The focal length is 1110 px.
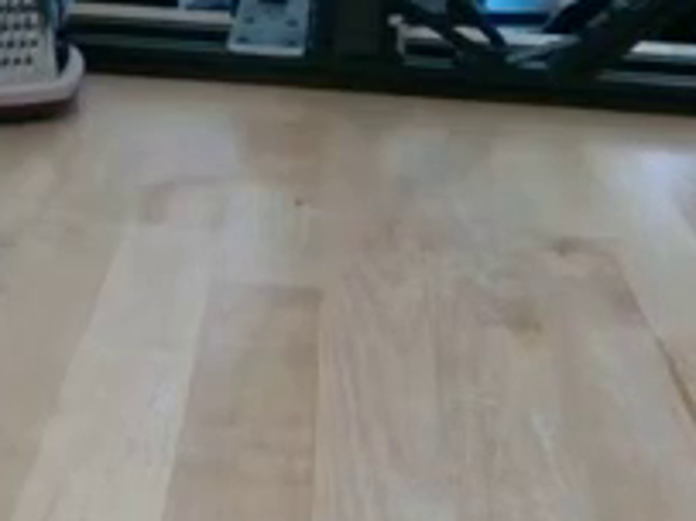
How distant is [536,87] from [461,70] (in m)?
0.050

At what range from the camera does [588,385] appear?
448mm

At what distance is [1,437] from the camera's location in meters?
0.371

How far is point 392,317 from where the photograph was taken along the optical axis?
482mm

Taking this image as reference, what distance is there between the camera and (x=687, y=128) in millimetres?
741

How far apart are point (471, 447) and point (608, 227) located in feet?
0.736

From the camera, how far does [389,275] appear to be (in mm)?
516

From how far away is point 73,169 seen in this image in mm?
596

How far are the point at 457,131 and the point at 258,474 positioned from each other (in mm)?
374

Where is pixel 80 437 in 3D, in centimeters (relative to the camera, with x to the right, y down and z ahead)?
(-9.4, 6.2, 37.7)

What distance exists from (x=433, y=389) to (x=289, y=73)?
0.371m

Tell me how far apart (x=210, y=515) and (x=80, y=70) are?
40.9 centimetres

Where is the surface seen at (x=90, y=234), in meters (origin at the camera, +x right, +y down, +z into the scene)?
(-0.124, -0.012, 0.523)

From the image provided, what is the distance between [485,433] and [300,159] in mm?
270

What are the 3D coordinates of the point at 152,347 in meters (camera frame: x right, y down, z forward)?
(-0.079, 0.035, 0.437)

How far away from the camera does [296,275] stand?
19.96 inches

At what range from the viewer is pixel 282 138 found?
66.2cm

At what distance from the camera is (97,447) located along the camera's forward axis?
1.220 ft
